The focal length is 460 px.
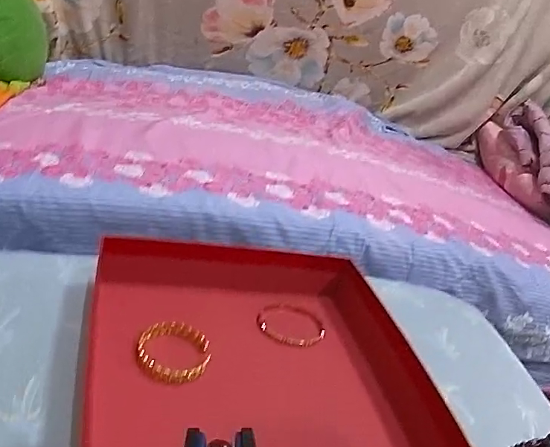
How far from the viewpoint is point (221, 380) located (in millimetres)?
322

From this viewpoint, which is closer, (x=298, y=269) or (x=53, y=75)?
(x=298, y=269)

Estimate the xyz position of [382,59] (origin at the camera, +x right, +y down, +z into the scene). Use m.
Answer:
(0.315, -0.483, 1.245)

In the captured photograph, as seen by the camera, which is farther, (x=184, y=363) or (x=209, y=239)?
(x=209, y=239)

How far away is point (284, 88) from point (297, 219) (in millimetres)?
778

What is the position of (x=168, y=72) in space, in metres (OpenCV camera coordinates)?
(-0.261, -0.402, 1.128)

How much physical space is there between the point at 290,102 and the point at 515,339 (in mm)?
778

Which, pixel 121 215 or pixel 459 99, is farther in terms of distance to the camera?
pixel 459 99

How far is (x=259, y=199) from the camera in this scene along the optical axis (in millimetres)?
564

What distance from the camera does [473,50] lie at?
1199 millimetres

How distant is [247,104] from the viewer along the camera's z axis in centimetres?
104.6

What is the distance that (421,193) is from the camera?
0.82 meters

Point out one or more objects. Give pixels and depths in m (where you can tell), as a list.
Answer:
- pink-blue cover [219, 152]: 0.694 m
- thin gold bangle [292, 324]
- ridged gold bangle [173, 350]

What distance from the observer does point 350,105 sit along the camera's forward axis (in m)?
1.19

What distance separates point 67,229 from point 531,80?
4.314ft

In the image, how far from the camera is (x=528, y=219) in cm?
101.0

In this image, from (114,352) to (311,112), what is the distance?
36.15 inches

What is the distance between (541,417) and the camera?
1.251 ft
